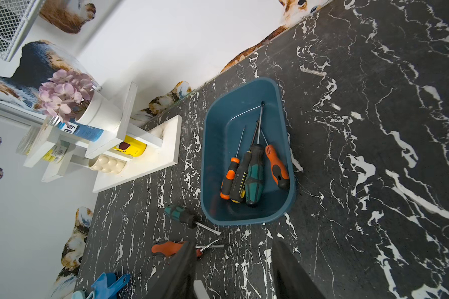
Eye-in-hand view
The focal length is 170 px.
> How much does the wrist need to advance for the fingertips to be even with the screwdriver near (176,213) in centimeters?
21.7
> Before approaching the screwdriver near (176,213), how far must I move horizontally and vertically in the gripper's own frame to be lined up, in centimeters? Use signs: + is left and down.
+13.0, +19.2
